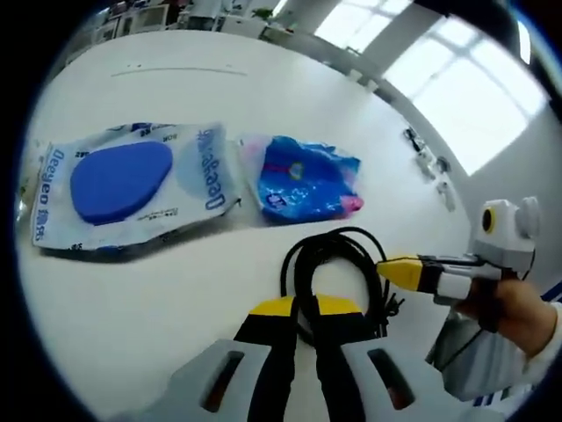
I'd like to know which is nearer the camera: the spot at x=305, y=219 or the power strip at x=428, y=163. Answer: the spot at x=305, y=219
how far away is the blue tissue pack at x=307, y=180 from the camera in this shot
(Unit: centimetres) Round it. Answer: 19 centimetres
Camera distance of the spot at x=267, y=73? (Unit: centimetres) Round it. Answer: 33 centimetres
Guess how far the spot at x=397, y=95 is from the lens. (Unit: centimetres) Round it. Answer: 180 centimetres
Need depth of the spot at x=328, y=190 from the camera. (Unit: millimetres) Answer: 202 millimetres
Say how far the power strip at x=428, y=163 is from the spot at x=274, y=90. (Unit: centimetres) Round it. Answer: 62 centimetres
